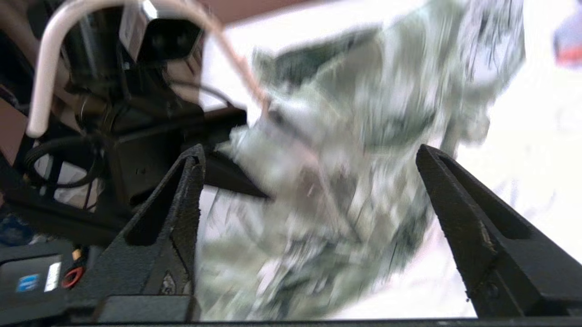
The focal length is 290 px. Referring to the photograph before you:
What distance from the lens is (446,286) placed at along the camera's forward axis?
0.415m

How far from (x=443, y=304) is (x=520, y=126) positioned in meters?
0.355

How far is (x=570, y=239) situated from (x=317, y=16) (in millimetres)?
747

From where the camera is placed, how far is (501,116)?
1.779 feet

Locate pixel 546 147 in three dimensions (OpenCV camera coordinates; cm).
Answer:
(43.8, -2.9, 48.9)

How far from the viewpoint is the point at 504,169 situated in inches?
19.19

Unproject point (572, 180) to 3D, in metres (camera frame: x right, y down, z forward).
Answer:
(0.444, 0.026, 0.451)

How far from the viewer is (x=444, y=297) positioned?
0.410 meters

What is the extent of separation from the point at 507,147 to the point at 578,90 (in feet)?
0.618

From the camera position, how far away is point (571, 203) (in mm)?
433

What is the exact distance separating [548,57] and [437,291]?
537 mm

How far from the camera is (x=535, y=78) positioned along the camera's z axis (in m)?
0.567

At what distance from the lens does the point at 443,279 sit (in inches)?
16.59

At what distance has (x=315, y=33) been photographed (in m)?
0.785

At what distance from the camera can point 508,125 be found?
1.735 ft

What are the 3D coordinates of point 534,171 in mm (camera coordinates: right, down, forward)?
(403, 12, 473)
